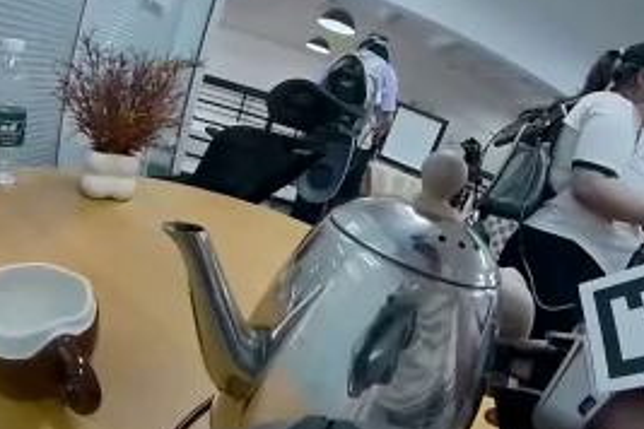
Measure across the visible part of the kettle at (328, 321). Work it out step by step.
Physical span: about 13.5 cm
Endpoints: (203, 351), (499, 282)
Apparent span = sqrt((499 - 203)^2 + (351 - 282)^2) = 304 px
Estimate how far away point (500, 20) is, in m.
2.917
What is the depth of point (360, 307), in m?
0.146
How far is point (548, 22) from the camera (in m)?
2.949
